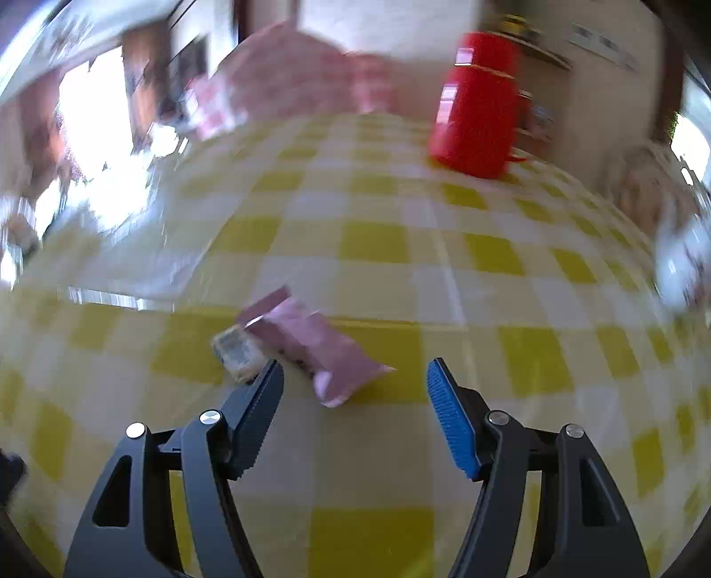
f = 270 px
> camera to the red flask distance pls
around 0.289 m
> What's the depth to the small pale packet @ <237, 351>?
around 0.132 m
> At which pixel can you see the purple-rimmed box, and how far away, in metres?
purple-rimmed box not visible
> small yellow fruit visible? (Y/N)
N
